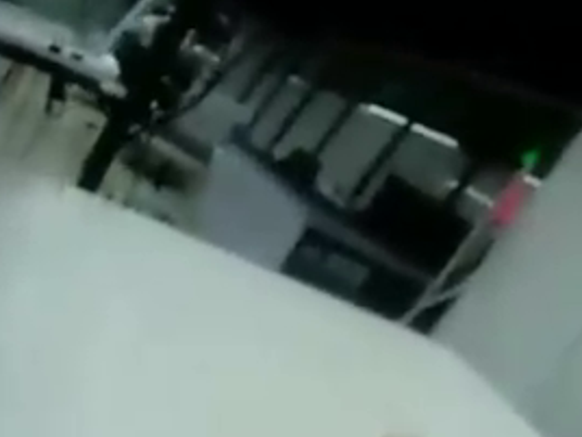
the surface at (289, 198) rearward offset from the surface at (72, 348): 1.9 meters
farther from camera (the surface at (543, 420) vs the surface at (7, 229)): the surface at (543, 420)
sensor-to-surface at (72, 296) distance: 0.3 meters
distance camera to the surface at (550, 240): 2.3 meters
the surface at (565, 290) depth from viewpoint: 2.1 meters
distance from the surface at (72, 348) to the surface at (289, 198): 1.9 meters
